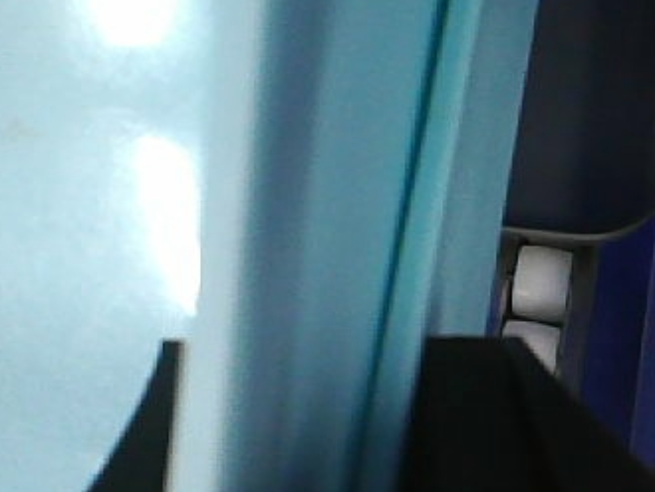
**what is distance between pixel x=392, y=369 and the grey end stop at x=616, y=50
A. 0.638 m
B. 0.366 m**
B. 0.366 m

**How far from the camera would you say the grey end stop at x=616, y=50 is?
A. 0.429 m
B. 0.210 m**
A. 0.429 m

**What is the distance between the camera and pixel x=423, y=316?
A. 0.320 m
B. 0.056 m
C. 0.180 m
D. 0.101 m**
D. 0.101 m

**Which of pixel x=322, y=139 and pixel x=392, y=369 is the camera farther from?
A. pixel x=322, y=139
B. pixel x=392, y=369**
B. pixel x=392, y=369

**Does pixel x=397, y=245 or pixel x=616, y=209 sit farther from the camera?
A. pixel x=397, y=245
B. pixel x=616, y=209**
B. pixel x=616, y=209

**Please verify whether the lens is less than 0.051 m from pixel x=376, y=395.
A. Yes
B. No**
B. No

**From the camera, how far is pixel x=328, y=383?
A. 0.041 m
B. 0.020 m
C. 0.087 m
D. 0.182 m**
C. 0.087 m

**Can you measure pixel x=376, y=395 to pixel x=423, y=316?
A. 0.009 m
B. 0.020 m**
A. 0.009 m

